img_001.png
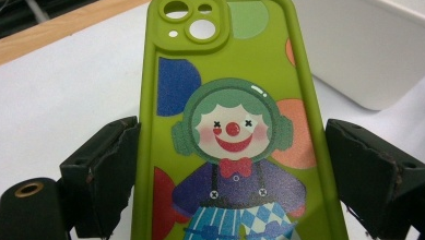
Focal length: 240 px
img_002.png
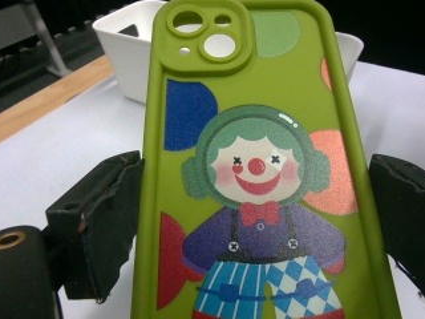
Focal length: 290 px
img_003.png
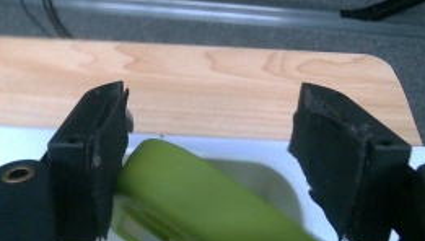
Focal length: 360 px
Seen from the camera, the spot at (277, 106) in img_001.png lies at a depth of 9.1 cm.
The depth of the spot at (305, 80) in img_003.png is 31.2 cm.
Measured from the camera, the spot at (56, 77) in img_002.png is 172.2 cm away.
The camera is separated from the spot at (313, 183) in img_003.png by 9.7 cm.
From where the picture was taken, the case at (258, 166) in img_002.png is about 8.7 cm away.
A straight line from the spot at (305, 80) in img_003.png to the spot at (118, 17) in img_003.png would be 94.8 cm long.
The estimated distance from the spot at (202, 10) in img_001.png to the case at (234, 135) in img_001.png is 6.2 cm.
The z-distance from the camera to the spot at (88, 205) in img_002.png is 6.6 cm.
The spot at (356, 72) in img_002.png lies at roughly 39.1 cm from the camera.
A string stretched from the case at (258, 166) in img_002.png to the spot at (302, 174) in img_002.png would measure 1.3 cm.
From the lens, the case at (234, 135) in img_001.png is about 8.7 cm away.
